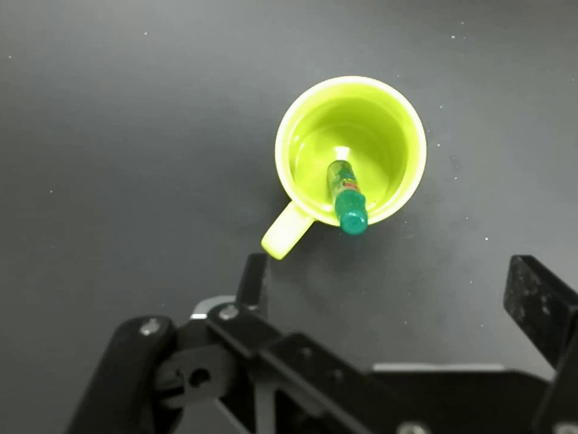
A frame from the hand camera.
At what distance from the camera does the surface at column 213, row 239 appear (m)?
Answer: Approximately 0.353 metres.
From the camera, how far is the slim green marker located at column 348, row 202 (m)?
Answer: I'd estimate 0.231 metres.
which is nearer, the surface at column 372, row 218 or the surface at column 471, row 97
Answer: The surface at column 372, row 218 is closest.
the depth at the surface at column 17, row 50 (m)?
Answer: About 0.364 metres.
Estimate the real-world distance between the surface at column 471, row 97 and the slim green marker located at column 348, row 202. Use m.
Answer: That's roughly 0.179 metres.
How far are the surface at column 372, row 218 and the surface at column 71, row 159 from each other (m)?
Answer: approx 0.251 metres
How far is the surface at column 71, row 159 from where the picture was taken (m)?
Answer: I'd estimate 0.361 metres.
